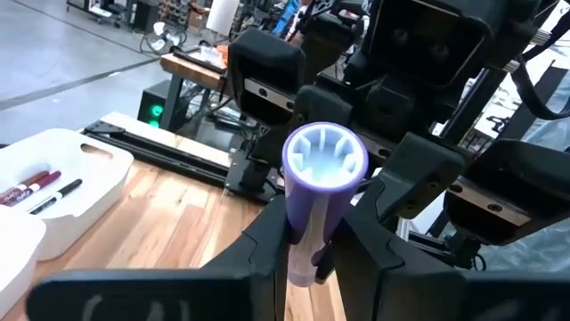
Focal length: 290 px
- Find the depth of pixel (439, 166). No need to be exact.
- 5 inches
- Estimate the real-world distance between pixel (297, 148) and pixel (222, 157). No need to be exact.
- 28 inches
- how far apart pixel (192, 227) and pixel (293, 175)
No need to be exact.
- 20 inches
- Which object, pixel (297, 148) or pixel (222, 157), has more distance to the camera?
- pixel (222, 157)
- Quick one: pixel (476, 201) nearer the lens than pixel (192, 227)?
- yes
